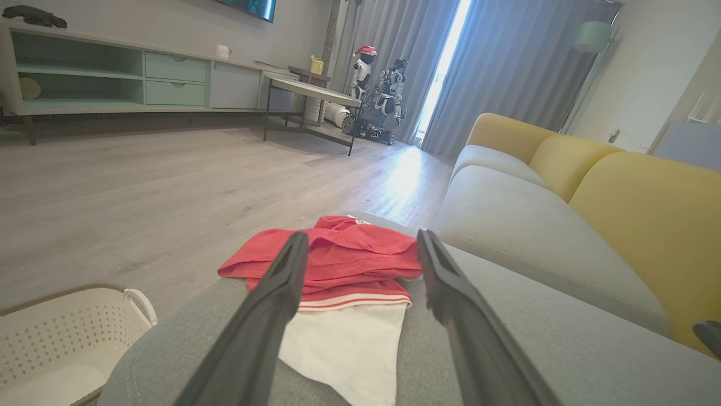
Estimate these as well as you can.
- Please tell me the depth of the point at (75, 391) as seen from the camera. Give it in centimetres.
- 46.1 centimetres
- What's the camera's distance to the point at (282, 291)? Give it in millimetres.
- 78 millimetres
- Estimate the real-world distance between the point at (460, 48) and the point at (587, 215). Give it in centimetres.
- 287.7 centimetres
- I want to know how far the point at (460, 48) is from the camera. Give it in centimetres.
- 327.4 centimetres
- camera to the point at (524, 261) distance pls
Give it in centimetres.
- 65.5 centimetres
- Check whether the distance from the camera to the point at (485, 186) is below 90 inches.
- yes
